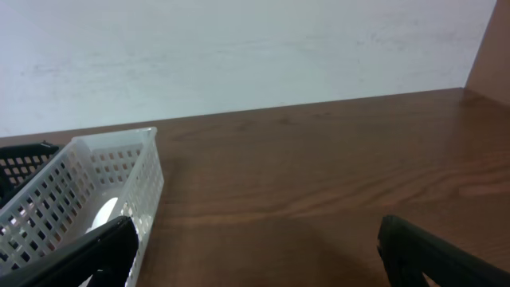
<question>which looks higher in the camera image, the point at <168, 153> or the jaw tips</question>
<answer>In the camera image, the point at <168, 153> appears higher than the jaw tips.</answer>
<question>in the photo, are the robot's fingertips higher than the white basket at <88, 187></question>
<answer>No.</answer>
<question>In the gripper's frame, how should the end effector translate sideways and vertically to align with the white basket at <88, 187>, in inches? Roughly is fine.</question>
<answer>You'd move 10 in left and 6 in down.</answer>
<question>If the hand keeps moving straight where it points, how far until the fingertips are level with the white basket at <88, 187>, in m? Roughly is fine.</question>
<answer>That'd be 0.24 m.</answer>
